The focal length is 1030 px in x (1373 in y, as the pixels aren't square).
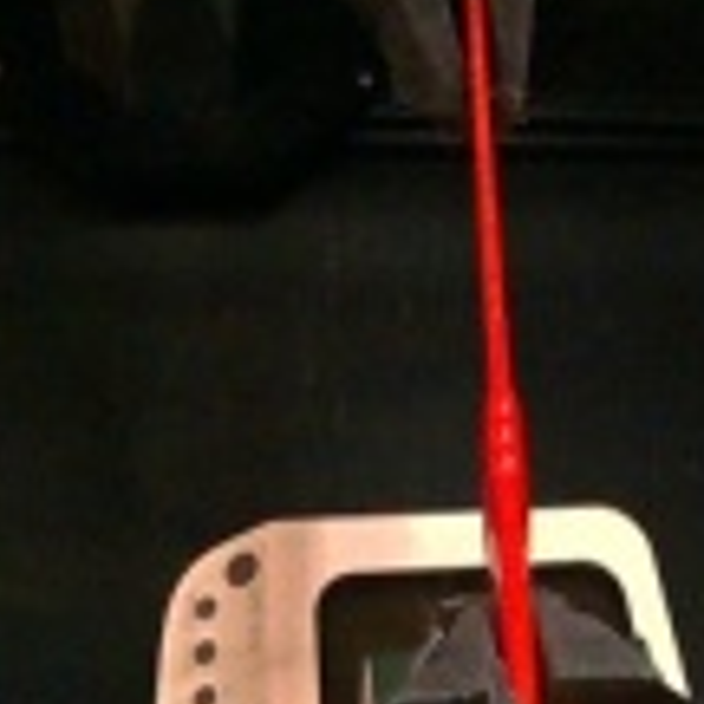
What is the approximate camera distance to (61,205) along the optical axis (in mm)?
555

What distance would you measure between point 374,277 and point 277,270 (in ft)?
0.16

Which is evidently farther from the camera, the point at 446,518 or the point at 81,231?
the point at 81,231

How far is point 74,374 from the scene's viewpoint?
47.3cm

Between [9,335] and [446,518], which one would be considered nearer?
[446,518]

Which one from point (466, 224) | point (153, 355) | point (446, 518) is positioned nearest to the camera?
point (446, 518)

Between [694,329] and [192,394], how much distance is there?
25.0 centimetres

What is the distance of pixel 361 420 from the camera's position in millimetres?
461

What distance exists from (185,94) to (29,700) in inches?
10.93

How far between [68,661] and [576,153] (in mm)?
371

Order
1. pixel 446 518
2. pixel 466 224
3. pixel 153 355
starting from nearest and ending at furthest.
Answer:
1. pixel 446 518
2. pixel 153 355
3. pixel 466 224

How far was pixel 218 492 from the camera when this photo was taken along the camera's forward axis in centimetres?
43.2

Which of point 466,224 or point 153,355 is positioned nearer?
point 153,355

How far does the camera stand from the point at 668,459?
453 mm

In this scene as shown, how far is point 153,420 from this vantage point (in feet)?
1.50

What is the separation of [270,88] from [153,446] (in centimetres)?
20.0

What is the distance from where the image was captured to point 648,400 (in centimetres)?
47.8

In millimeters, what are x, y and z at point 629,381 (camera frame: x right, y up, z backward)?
(133, -10, -485)

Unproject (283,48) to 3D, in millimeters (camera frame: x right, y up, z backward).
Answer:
(-36, 124, -595)

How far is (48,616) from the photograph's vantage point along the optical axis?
0.39m

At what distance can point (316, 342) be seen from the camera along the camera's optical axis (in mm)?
493

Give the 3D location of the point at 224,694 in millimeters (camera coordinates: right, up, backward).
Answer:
(-42, -86, -341)
